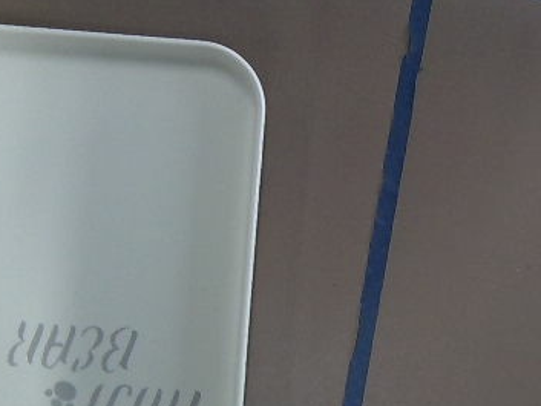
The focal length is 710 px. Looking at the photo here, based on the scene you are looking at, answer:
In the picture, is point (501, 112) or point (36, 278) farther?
point (36, 278)

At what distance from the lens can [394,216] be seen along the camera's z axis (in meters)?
0.367

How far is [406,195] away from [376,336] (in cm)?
7.6

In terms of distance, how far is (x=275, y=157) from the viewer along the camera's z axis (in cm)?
37.1

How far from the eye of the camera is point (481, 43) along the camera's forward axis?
1.176 feet

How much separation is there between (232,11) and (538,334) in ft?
0.766

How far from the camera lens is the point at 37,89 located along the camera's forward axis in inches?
14.93

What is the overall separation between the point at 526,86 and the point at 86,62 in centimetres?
22.8

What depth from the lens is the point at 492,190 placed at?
36.1cm

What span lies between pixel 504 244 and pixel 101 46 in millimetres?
233

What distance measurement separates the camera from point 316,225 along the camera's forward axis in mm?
370

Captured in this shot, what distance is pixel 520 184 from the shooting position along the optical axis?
1.180 feet

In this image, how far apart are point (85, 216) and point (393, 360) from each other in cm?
17.8

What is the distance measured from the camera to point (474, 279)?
1.195 ft

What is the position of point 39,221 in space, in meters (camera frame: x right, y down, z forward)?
(-0.119, 0.009, 0.383)

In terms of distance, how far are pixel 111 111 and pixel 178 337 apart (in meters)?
0.123

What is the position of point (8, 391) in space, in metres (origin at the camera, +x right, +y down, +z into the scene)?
(-0.136, 0.098, 0.389)

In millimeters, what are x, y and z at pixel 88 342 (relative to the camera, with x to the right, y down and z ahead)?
(-94, 73, 384)

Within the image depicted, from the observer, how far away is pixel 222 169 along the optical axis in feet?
1.221
